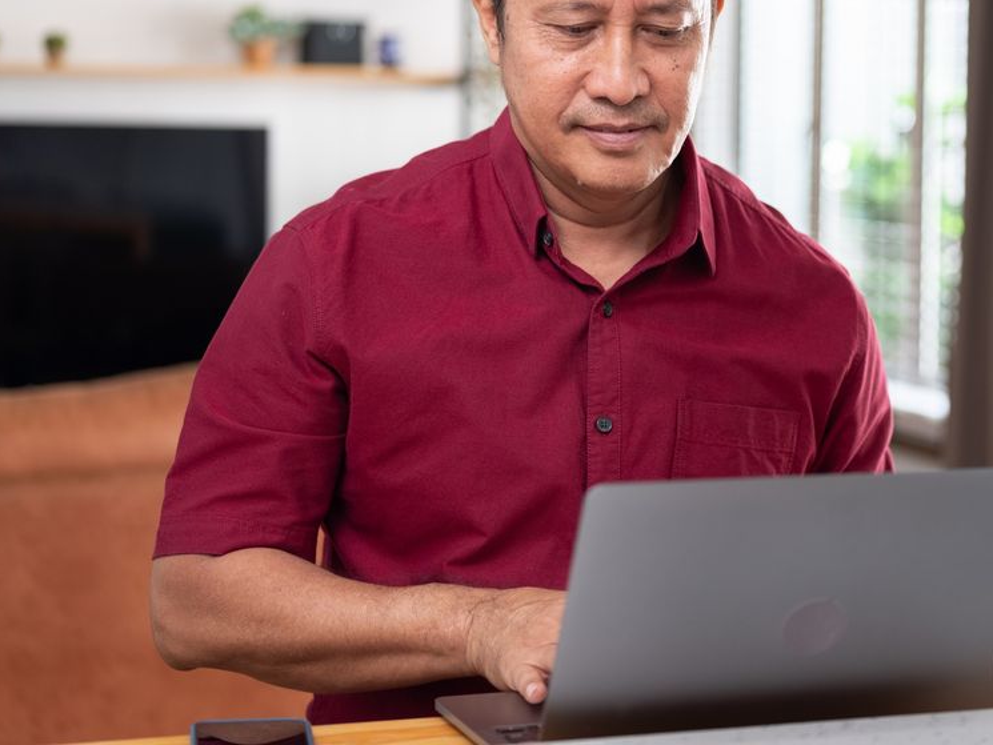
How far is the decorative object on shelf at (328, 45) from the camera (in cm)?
567.2
